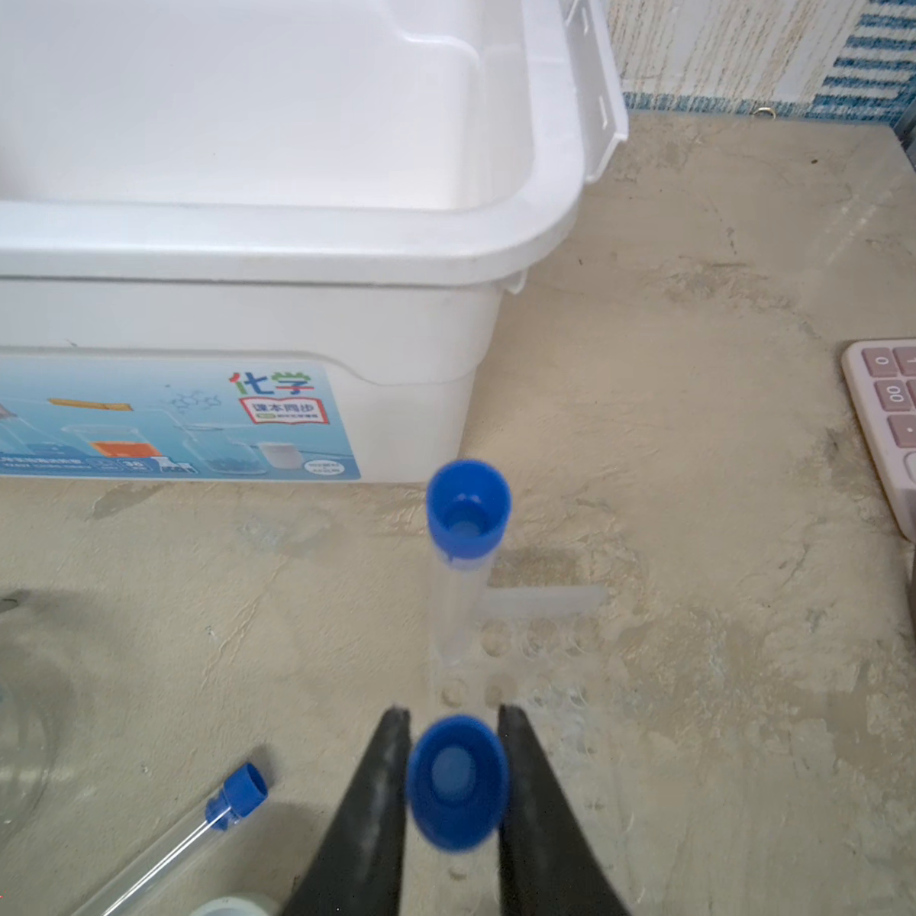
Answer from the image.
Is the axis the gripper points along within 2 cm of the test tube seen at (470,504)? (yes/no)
No
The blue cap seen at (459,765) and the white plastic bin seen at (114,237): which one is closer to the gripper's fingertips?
The blue cap
